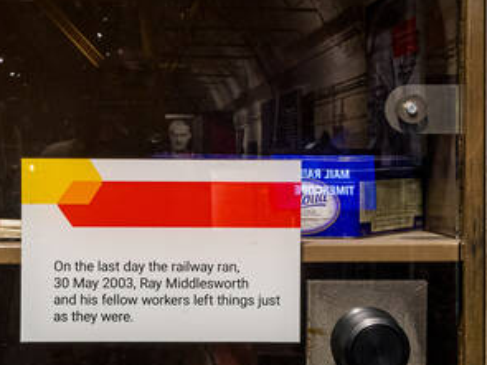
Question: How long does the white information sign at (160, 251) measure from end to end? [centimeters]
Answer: 23.1 cm.

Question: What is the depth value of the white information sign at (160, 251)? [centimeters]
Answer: 81.8 cm.

